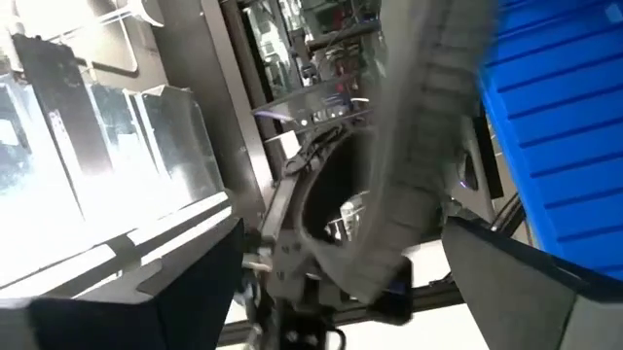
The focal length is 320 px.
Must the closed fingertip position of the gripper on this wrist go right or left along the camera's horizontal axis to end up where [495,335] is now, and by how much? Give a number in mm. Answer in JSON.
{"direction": "right", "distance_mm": 35}

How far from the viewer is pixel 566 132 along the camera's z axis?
313mm

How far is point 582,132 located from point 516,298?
1.079 feet

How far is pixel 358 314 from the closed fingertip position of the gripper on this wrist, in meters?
0.56

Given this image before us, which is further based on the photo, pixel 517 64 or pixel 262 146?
pixel 262 146

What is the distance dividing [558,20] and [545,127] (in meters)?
0.12

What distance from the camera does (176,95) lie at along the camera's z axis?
290.6cm

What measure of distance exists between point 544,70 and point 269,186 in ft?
10.46

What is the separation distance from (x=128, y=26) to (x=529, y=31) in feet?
12.33

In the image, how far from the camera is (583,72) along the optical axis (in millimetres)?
322

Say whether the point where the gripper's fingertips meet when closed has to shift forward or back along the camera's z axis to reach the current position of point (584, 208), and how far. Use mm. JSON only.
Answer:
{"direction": "forward", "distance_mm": 185}

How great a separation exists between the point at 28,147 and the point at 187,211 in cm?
80.9

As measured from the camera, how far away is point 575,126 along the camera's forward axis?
1.023ft

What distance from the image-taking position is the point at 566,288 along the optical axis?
0.06 m

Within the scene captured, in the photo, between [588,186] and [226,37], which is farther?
[226,37]

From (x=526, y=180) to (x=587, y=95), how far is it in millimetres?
107

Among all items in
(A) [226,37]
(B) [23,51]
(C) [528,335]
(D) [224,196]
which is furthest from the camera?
(A) [226,37]

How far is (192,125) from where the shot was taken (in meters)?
3.07

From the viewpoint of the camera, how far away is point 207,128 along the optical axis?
3.41 m

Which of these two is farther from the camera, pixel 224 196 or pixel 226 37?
pixel 226 37

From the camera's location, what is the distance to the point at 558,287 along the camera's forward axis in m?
0.06

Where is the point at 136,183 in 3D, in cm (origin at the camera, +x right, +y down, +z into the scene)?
(-121.5, 5.5, 210.8)

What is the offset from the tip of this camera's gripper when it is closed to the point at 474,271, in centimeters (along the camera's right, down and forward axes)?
(3.3, 0.9, -2.1)

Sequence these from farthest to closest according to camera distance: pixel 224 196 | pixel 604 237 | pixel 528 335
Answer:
pixel 224 196
pixel 604 237
pixel 528 335

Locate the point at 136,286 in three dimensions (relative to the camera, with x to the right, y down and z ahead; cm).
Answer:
(-3.5, 2.2, 6.1)

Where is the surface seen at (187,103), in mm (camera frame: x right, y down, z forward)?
(-1274, -699, 3076)

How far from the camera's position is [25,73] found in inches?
62.23
